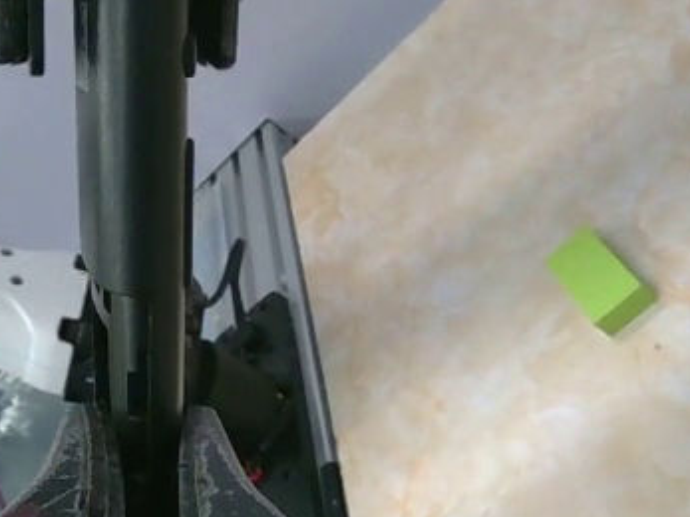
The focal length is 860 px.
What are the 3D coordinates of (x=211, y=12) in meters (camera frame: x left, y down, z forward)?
(0.018, -0.033, 0.117)

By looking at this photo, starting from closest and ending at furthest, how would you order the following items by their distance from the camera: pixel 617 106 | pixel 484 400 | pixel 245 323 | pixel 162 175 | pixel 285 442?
pixel 162 175, pixel 484 400, pixel 617 106, pixel 285 442, pixel 245 323

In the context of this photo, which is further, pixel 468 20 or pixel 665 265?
pixel 468 20

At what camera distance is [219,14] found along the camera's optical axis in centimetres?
11.8

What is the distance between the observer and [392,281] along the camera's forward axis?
1.727ft

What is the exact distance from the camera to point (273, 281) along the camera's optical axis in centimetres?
61.8

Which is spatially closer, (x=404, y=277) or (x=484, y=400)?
(x=484, y=400)

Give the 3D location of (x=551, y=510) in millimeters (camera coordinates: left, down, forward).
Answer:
(-84, 105, 375)

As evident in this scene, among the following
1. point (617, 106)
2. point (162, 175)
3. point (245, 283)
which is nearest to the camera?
point (162, 175)

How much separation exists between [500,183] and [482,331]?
92 millimetres

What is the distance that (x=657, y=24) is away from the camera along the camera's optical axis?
480 millimetres

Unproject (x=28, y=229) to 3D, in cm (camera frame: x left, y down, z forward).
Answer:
(29.5, -2.8, 76.9)

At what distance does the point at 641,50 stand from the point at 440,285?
15.5cm

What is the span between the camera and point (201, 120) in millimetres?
741

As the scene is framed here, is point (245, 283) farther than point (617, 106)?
Yes

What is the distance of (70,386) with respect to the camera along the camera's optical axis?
42.9cm

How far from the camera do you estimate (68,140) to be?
720 mm

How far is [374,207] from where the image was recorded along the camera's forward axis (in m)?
0.578

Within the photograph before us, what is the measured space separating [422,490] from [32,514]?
14.03 inches

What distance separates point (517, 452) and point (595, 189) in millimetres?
137

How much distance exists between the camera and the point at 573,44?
0.519 metres

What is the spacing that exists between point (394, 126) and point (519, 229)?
16.4cm

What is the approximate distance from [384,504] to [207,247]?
335 millimetres
